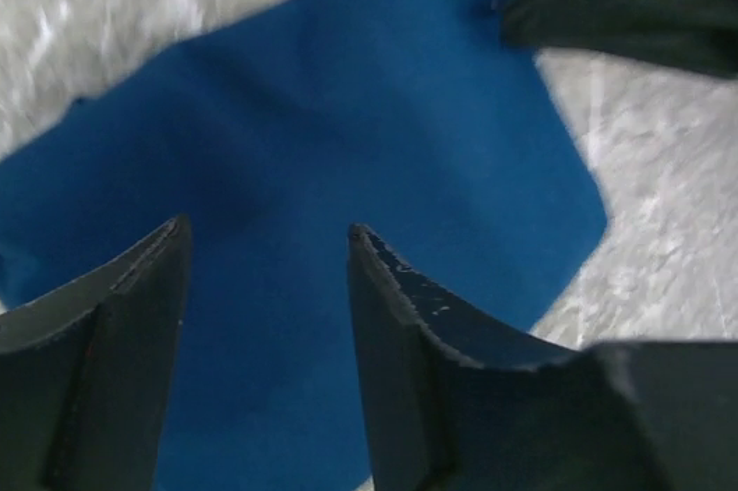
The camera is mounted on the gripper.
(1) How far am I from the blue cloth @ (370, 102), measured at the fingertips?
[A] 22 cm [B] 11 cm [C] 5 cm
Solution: B
